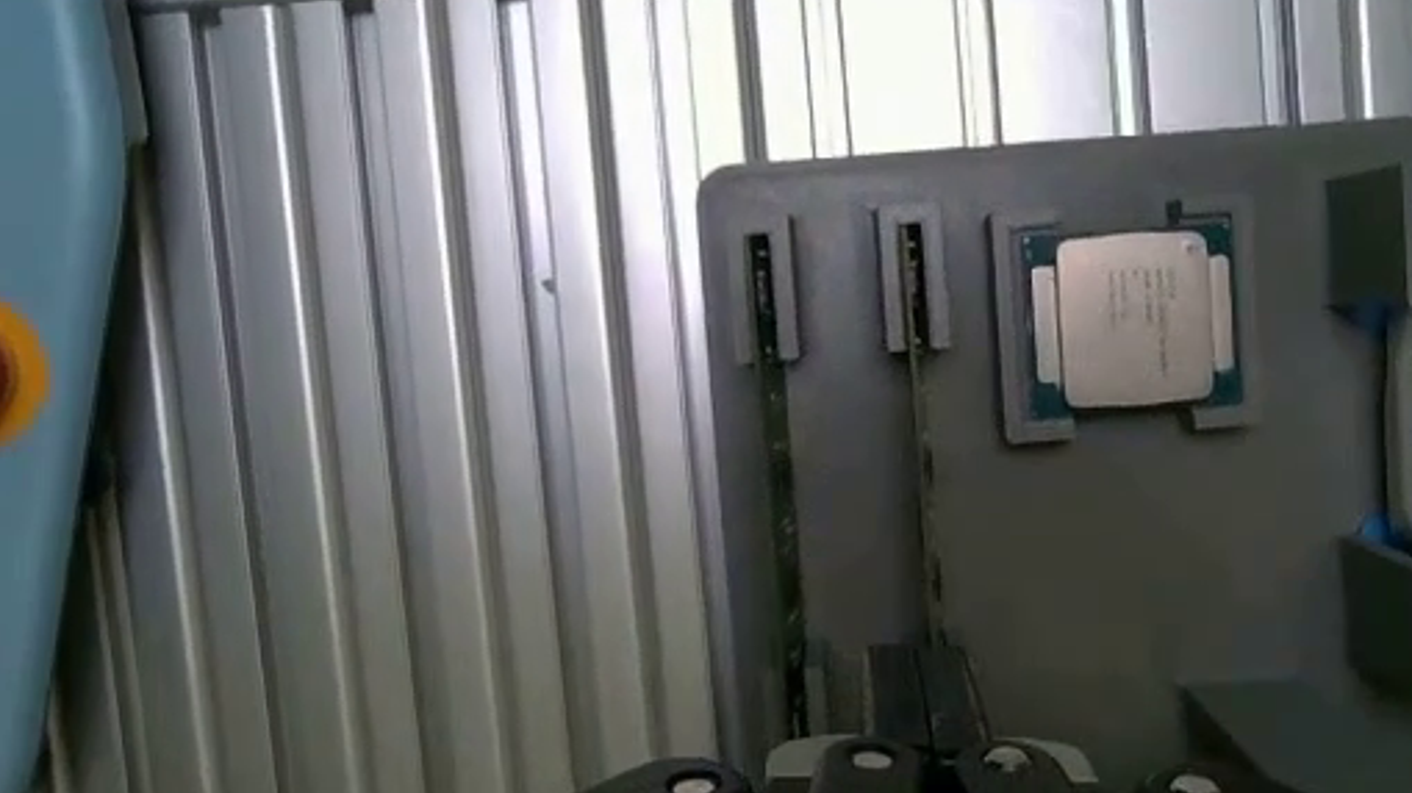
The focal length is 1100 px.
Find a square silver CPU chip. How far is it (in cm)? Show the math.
Pixel: (1138, 314)
Endpoints: (1130, 235), (1141, 406)
Size in the image = √((1141 - 1130)² + (406 - 235)²) = 171 px
Physical size ≈ 4.2 cm
Depth = focal length · physical size / size in the image = 1100 · 4.2 / 171 = 27.0 cm
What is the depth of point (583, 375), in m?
0.286
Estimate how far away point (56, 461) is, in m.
0.251
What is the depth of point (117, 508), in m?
0.288
